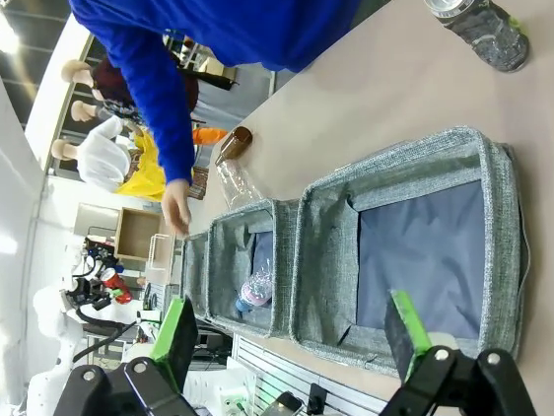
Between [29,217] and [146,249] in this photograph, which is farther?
[29,217]

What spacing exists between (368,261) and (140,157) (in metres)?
2.504

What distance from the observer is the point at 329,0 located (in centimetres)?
59.4

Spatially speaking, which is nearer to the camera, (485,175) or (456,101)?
(485,175)

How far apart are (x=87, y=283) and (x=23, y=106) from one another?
4.702 m

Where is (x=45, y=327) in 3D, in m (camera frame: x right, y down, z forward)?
(-0.752, 0.388, 0.950)

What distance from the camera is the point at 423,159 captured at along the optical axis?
0.336 meters

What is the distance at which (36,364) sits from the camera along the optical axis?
13.120 ft

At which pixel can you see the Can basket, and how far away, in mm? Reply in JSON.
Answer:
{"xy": [502, 241], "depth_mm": 246}

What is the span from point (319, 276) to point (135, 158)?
2471mm

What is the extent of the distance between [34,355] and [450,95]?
566.4 centimetres

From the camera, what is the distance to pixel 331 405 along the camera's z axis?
2.186 feet

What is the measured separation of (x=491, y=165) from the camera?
0.840ft

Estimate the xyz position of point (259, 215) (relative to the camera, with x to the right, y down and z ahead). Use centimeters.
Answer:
(-3.3, 1.4, 68.6)

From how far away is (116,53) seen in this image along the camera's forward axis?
663 millimetres

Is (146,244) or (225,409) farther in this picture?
(146,244)

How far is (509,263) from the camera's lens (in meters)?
0.243

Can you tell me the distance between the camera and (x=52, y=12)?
13.511ft
